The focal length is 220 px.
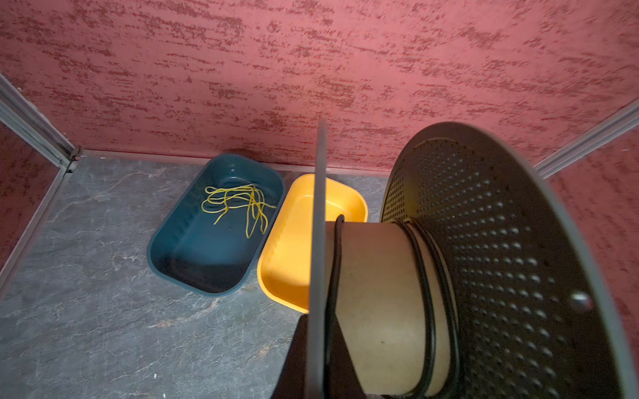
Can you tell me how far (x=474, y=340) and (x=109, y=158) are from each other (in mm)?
650

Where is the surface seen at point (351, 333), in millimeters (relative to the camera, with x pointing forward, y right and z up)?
(98, 15, -55)

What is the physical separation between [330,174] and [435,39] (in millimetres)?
321

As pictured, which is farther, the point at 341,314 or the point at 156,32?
the point at 156,32

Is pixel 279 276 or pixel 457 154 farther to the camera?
pixel 279 276

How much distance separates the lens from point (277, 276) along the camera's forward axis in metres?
0.428

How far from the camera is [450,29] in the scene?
1.075 ft

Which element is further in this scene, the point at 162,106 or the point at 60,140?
the point at 60,140

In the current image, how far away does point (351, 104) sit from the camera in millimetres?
430

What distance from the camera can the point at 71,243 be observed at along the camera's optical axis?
39.2cm

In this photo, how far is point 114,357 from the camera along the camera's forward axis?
0.334 meters

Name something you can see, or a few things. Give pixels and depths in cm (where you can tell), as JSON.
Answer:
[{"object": "blue bin", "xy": [207, 263], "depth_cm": 41.1}, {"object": "spool", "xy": [376, 293]}]

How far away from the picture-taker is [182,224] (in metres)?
0.417

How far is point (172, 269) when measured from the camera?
39.4 cm

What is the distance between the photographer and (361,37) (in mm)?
330

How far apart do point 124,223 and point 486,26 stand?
67.9 cm

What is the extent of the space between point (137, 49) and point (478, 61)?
0.536 meters

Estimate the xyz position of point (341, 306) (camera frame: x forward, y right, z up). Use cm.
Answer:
(10.0, 1.1, -4.5)
